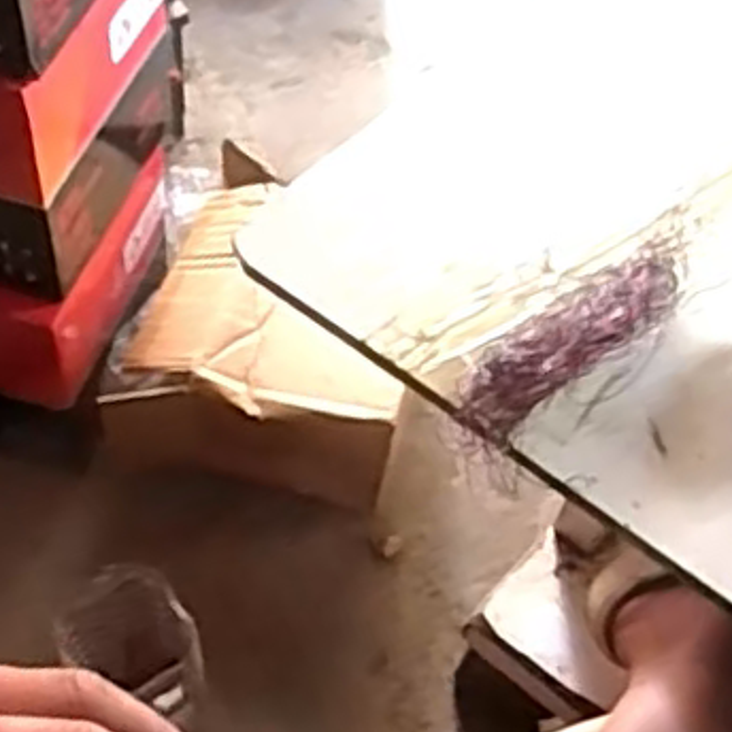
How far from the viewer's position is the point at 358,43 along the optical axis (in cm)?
153.7

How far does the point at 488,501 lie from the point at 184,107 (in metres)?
0.614

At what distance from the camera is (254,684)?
3.246 ft

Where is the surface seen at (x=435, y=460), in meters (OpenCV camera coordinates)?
(0.066, 0.093, 1.145)

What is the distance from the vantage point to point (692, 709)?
708mm

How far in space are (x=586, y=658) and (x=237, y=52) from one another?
35.50 inches

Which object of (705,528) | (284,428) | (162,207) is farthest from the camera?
(162,207)

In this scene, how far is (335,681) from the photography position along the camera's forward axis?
0.993 metres

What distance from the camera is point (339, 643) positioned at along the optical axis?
102.0 centimetres

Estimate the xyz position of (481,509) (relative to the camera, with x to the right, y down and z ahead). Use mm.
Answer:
(110, 137, 1121)

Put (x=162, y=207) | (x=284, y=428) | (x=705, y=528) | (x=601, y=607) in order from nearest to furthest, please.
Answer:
1. (x=705, y=528)
2. (x=601, y=607)
3. (x=284, y=428)
4. (x=162, y=207)

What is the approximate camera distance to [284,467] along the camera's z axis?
1.050 metres

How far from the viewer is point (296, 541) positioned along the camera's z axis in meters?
1.085

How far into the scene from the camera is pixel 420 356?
0.660 metres

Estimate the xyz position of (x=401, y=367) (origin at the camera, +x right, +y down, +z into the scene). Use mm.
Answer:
(19, 2, 657)

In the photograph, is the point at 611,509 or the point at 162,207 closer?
the point at 611,509

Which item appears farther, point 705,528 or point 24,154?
point 24,154

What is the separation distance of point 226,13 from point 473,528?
0.765 m

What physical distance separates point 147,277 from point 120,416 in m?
0.198

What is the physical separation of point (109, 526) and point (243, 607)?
153 mm

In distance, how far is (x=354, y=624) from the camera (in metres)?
1.034

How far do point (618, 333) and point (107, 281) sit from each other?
60.9 centimetres

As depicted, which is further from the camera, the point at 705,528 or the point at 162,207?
the point at 162,207
